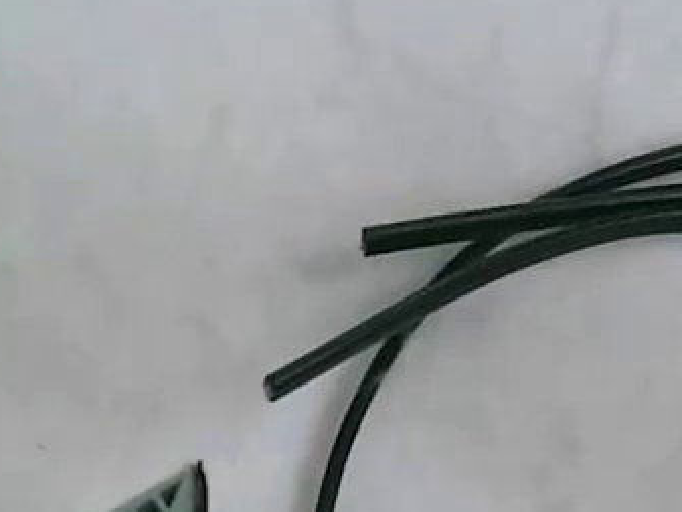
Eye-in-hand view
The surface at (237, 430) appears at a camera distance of 6.4 inches.
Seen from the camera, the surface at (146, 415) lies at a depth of 6.4 inches.
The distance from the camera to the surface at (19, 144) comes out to 6.5 inches.
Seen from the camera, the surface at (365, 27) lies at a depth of 6.7 inches.
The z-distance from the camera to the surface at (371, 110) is 6.6 inches.
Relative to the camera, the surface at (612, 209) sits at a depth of 6.3 inches.
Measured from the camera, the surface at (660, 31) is 6.8 inches away.
